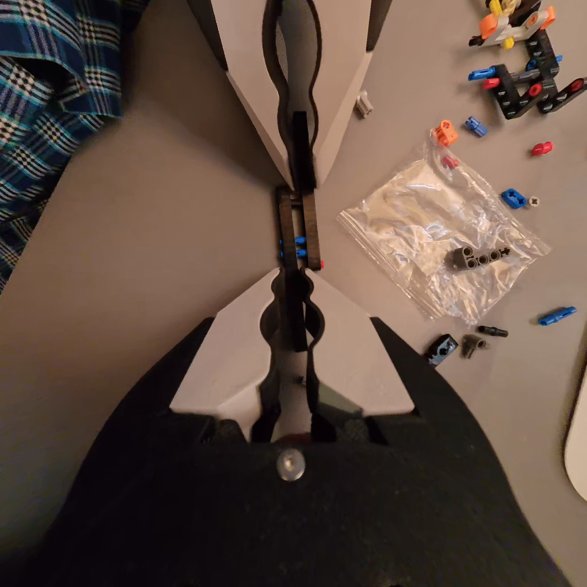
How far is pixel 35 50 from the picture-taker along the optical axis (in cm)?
9.5

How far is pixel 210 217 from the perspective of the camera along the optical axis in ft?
0.509

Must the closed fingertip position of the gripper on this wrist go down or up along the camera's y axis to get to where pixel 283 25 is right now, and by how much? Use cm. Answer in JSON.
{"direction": "up", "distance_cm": 16.7}

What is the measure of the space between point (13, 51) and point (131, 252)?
88mm

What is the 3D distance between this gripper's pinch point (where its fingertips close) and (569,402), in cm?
19.9

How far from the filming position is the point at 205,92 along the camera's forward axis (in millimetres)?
161

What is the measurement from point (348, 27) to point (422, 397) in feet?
0.442

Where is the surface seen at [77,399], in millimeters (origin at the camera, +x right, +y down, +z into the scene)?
(-124, 61, 141)

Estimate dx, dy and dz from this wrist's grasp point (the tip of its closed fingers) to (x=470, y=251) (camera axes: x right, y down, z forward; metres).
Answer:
(0.112, -0.012, 0.004)

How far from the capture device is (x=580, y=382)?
162 mm

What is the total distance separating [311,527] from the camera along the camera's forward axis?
1.63 inches

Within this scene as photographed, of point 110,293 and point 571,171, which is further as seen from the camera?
point 571,171

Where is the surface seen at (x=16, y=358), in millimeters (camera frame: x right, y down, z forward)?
(-158, 37, 140)

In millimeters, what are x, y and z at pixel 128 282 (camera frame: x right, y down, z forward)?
(-99, -6, 149)

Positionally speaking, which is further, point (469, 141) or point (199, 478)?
point (469, 141)

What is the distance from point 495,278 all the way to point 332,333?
0.473 ft

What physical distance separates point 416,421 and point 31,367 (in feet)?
0.648

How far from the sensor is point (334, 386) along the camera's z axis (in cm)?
6.9

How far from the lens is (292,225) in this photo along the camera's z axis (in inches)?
6.05

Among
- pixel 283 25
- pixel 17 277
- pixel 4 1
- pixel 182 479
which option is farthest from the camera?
pixel 283 25

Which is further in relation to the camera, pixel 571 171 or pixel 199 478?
pixel 571 171

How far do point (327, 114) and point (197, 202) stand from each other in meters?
0.090

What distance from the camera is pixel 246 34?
102mm

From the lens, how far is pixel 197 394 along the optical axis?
0.218ft

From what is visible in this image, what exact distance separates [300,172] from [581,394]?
9.01 inches

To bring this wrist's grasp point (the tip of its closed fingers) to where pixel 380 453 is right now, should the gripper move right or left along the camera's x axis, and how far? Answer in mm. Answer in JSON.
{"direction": "right", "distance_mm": 17}

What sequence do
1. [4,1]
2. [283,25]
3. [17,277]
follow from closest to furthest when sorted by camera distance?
[4,1] → [17,277] → [283,25]
